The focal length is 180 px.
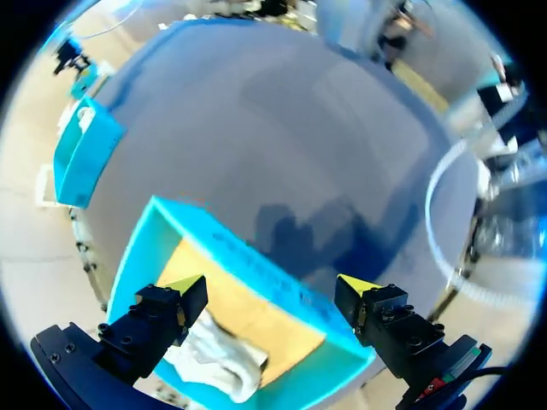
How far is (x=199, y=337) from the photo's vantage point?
0.24m

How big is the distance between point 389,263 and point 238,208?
317 mm

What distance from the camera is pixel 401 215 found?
0.994ft

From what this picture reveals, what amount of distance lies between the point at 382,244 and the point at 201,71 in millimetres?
640

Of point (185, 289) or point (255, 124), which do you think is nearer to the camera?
point (185, 289)

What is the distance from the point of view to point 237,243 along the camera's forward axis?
0.923 ft

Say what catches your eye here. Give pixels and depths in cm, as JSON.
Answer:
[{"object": "white shoe", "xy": [214, 359], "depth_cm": 20.6}]

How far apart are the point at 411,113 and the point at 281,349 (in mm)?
652

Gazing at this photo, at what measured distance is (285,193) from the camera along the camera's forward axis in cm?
32.6

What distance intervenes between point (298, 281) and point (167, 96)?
582mm

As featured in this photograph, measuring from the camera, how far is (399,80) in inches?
13.31

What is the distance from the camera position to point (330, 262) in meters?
0.31

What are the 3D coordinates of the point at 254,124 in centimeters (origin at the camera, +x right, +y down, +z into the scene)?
(-3.7, -17.7, 34.7)

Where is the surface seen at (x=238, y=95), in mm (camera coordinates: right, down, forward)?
(-80, -268, 361)

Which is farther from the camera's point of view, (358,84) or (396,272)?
(358,84)

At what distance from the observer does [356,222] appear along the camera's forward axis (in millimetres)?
310

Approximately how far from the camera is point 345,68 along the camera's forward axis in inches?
13.86

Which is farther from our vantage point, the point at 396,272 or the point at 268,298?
the point at 396,272
